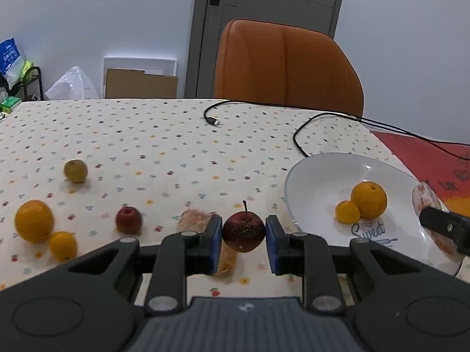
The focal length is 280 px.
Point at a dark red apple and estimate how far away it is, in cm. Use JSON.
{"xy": [243, 230], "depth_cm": 13.5}
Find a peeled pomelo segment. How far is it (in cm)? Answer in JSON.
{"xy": [194, 220], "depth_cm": 23.3}
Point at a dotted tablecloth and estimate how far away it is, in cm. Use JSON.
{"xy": [158, 145], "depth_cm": 36.2}
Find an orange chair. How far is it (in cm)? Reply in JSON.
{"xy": [286, 66], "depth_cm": 70.8}
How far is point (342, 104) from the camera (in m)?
0.757
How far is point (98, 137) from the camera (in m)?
0.356
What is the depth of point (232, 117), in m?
0.473
